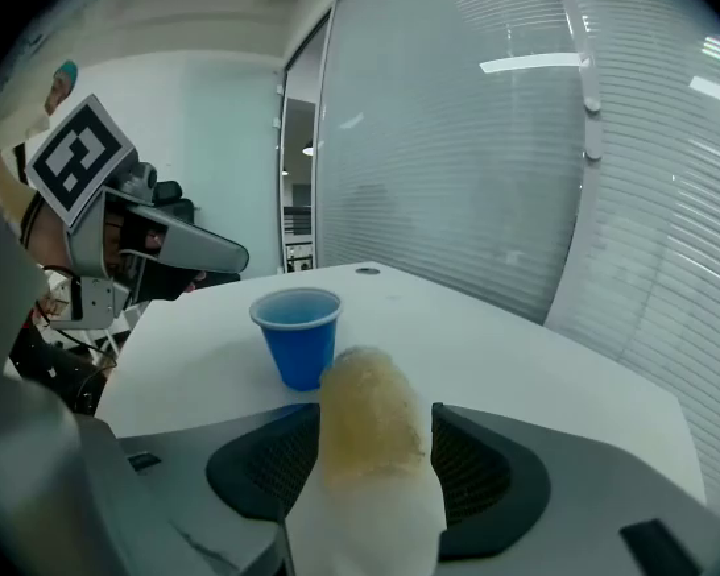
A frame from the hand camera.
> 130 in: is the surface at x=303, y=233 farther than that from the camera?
no
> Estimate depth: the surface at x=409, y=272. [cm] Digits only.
58.7
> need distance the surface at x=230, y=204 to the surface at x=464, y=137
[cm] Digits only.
173.5
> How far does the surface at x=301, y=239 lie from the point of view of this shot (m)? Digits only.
2.155
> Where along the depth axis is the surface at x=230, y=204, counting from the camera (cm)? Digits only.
146.1
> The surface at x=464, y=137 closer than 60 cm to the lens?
yes
